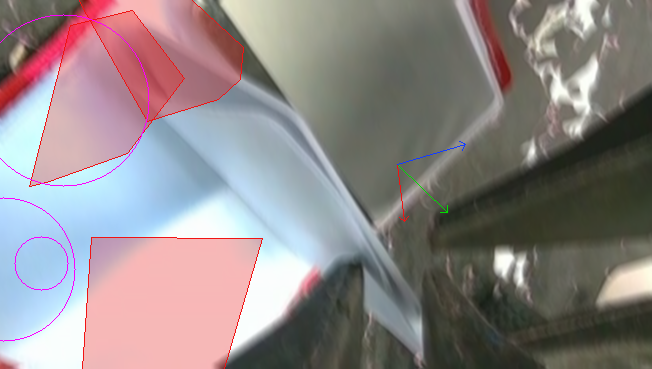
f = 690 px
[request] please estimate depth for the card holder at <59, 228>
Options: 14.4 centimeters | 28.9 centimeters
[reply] 14.4 centimeters
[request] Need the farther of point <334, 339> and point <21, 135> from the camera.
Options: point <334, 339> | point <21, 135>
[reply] point <21, 135>
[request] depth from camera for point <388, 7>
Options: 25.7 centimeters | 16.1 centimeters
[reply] 16.1 centimeters
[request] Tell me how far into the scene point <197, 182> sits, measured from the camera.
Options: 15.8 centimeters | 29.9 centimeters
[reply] 15.8 centimeters
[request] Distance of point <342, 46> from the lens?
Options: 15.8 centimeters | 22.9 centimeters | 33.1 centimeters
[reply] 15.8 centimeters
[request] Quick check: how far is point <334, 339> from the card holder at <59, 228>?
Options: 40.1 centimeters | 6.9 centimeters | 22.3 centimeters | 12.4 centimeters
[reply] 6.9 centimeters
